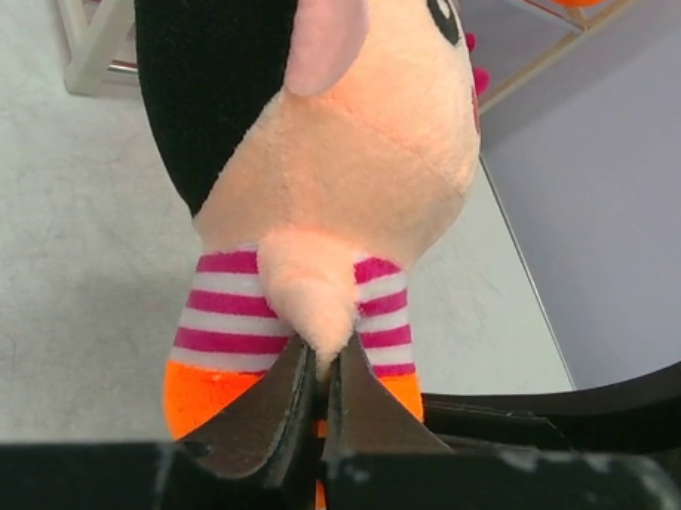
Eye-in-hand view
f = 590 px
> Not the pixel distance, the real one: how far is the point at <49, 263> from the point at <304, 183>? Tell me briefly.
Taking depth into account, the point at <49, 263> and the point at <304, 183> are 27.2 centimeters apart.
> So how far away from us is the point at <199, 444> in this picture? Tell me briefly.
The camera is separated from the point at <199, 444> by 7.5 centimeters.
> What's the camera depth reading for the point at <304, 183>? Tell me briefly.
In this image, the depth of the point at <304, 183> is roughly 13.9 centimeters.
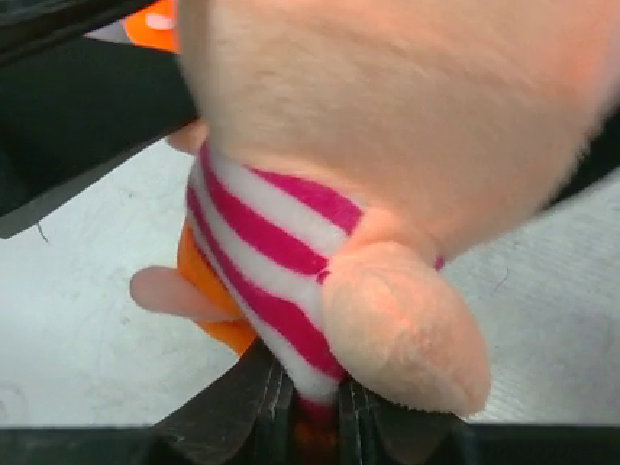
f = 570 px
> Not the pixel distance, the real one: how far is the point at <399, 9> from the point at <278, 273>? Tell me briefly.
Taking depth into account, the point at <399, 9> and the point at <278, 273> are 4.7 centimeters apart.
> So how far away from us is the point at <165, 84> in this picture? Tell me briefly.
The camera is separated from the point at <165, 84> by 15.7 centimeters.
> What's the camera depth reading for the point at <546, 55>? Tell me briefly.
In this image, the depth of the point at <546, 55> is roughly 8.1 centimeters.
